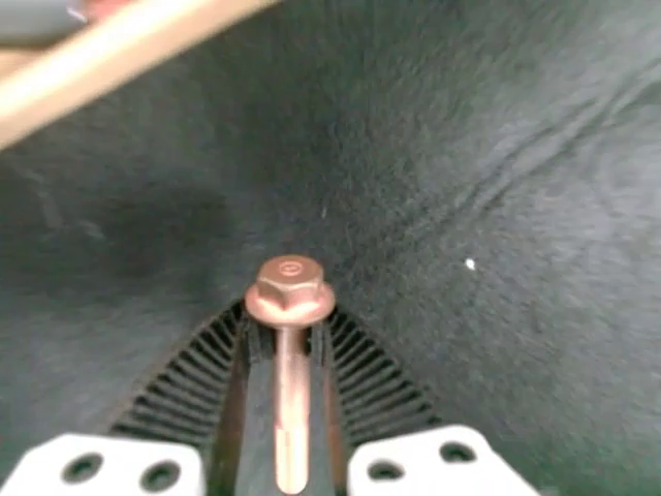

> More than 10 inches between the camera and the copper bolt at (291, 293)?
no
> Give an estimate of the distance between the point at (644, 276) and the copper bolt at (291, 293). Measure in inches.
5.0 inches
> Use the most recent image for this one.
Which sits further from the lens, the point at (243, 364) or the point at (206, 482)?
the point at (243, 364)
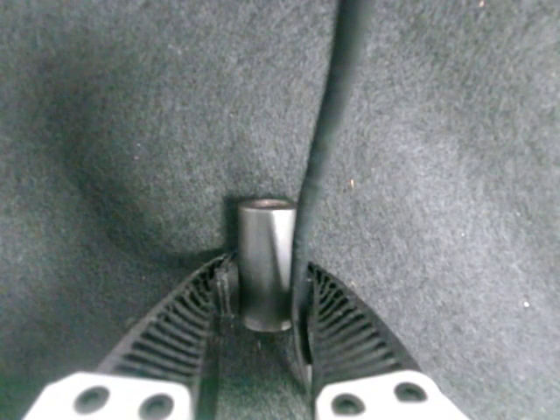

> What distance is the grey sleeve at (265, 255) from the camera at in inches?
4.7 inches
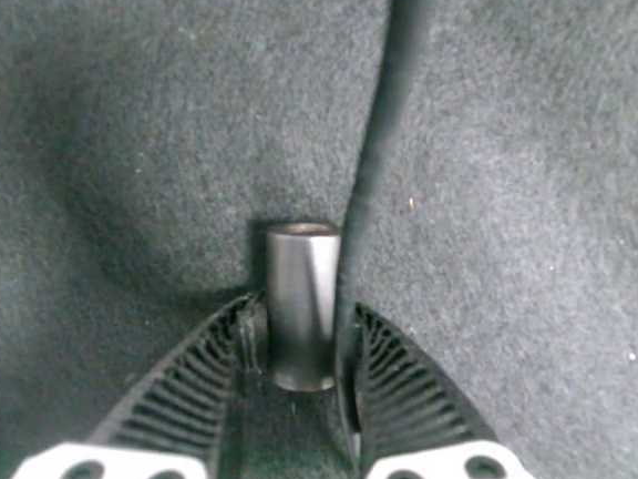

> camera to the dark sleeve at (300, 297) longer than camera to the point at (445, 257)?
no
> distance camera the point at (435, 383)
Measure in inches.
3.8 inches
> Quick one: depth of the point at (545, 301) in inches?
5.8 inches
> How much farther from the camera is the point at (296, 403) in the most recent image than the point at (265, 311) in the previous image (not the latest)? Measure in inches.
1.0 inches
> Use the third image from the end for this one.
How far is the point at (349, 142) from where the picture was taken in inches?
5.8 inches
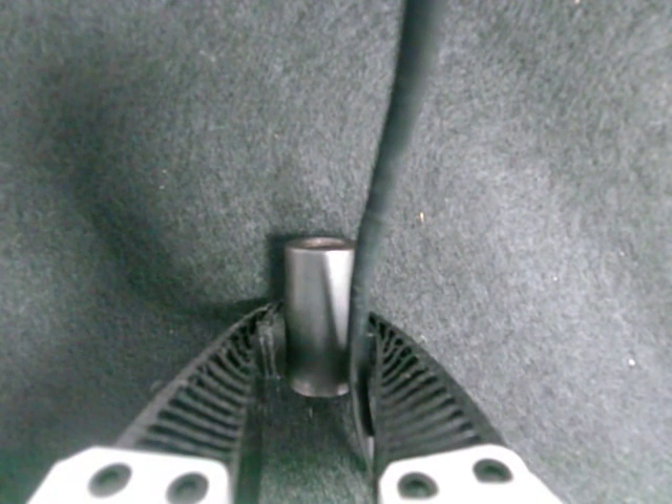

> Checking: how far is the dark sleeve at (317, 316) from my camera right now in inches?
4.8 inches
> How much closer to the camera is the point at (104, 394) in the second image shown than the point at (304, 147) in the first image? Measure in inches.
2.9 inches
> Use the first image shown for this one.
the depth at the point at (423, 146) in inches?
5.8 inches
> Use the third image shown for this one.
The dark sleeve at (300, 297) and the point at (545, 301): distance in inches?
3.1 inches
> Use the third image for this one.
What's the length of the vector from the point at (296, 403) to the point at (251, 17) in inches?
4.2 inches
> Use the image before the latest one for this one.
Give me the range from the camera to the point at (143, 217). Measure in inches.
5.5 inches
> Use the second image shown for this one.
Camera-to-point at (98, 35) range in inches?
5.2 inches
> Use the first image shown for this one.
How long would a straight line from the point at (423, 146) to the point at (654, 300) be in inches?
3.9 inches
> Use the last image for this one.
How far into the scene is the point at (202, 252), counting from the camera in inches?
5.6 inches
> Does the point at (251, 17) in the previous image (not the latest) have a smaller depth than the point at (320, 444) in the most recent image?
yes
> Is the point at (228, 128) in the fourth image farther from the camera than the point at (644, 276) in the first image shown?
no
